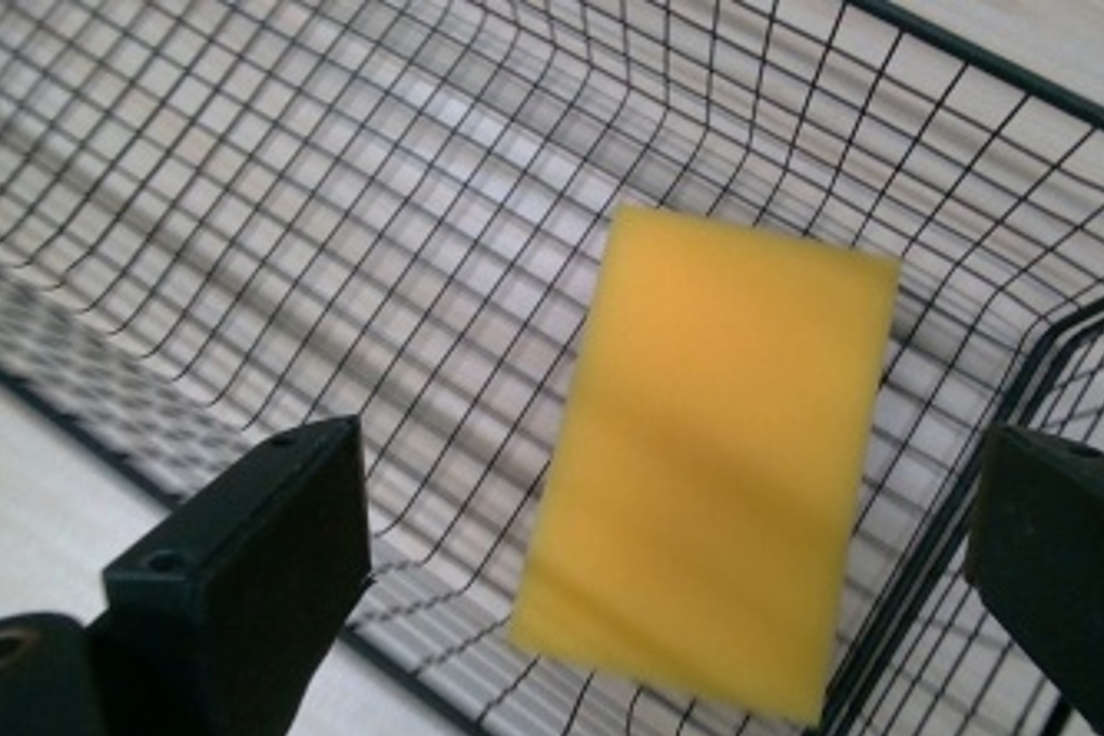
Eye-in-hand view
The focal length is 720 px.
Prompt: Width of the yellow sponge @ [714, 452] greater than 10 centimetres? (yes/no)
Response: No

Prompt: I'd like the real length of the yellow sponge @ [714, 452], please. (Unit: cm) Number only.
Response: 10.1

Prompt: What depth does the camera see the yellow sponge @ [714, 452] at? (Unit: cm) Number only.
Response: 15.5

